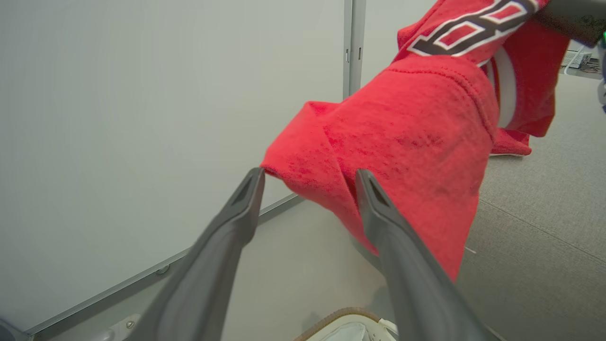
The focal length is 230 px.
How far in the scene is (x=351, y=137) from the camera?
119mm

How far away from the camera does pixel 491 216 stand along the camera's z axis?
350mm

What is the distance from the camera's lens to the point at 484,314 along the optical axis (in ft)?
1.250

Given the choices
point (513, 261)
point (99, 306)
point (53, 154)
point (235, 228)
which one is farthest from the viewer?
point (99, 306)

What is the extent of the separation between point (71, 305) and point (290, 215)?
59.9 cm

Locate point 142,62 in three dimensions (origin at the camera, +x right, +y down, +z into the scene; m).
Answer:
(-0.289, -0.178, 0.401)

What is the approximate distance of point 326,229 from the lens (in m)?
0.740

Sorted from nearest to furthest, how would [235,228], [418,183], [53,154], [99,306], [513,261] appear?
[235,228]
[418,183]
[513,261]
[53,154]
[99,306]

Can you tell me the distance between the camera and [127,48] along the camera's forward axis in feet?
1.242

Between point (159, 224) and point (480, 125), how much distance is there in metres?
0.634

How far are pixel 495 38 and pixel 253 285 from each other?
66.2 centimetres

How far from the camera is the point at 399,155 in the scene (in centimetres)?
11.7

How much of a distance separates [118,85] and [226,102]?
0.201 m

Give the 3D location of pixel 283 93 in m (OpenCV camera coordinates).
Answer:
(-0.054, -0.182, 0.610)

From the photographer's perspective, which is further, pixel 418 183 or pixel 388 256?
pixel 418 183

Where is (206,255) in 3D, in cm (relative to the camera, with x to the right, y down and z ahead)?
(-2.7, 2.6, 6.3)

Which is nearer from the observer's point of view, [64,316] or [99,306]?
[64,316]

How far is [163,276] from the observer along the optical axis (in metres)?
0.628

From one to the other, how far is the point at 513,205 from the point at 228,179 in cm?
58.9

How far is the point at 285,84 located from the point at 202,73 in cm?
21.0

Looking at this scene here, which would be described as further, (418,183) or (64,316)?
(64,316)

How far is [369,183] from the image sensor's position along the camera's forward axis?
9.4cm

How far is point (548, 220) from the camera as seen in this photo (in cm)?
31.0
